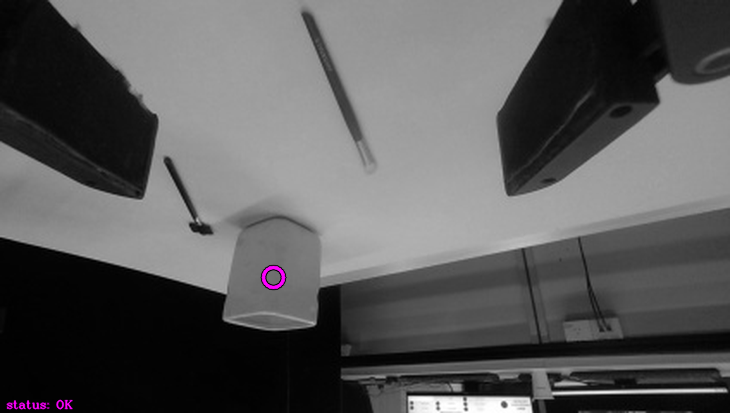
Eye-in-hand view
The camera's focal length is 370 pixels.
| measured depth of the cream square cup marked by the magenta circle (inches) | 15.3 |
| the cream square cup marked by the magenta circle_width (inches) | 3.8 |
